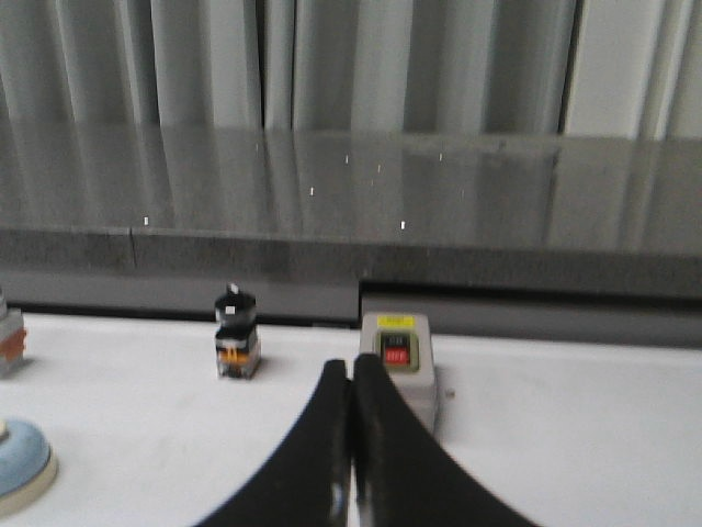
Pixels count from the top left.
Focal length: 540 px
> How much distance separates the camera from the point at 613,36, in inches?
The depth is 38.7 inches.
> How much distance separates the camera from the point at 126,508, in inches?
Somewhere near 13.5 inches.
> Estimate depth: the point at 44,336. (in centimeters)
53.1 centimeters from the camera.
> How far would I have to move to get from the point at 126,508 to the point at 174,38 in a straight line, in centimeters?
Best guess: 95.4 centimeters.
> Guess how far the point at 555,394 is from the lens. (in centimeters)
I'd say 45.2 centimeters.
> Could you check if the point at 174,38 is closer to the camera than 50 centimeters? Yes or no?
no
